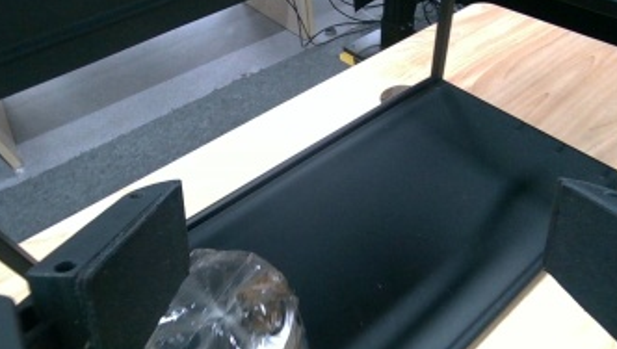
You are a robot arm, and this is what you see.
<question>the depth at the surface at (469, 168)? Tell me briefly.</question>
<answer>Roughly 31 centimetres.</answer>
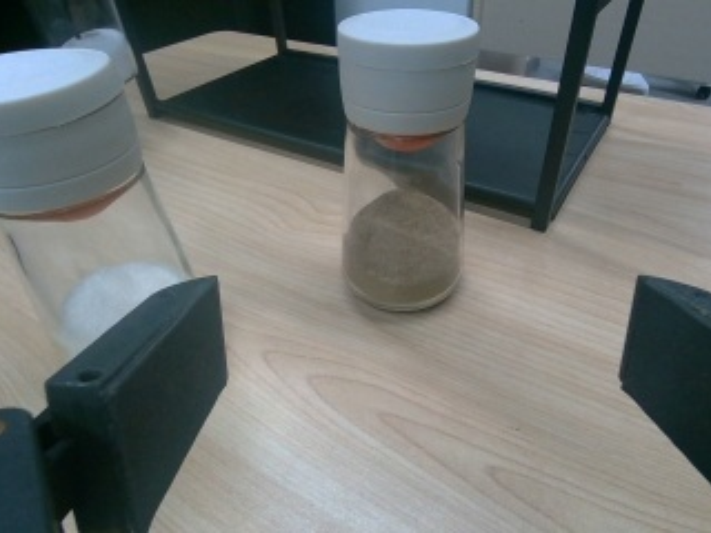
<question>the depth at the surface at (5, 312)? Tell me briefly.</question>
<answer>Roughly 30 centimetres.</answer>
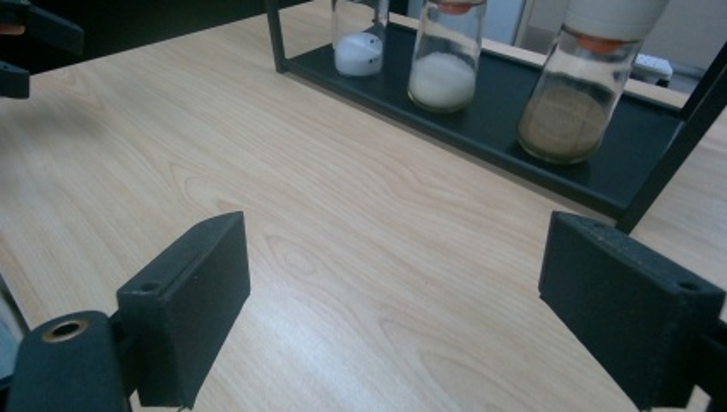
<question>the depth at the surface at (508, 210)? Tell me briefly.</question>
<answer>Roughly 28 centimetres.</answer>
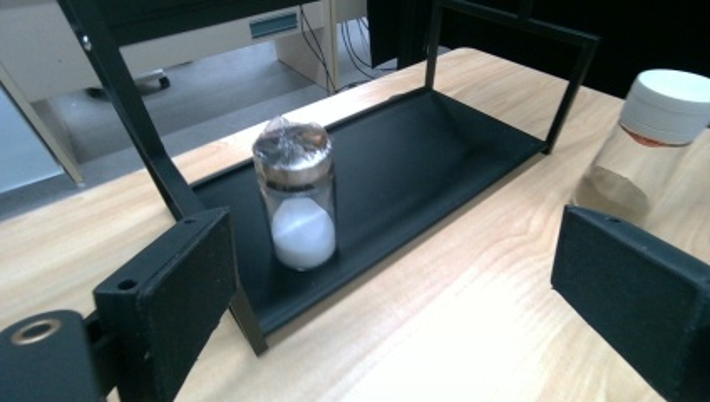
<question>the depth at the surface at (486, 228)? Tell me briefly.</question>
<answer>Roughly 34 centimetres.</answer>
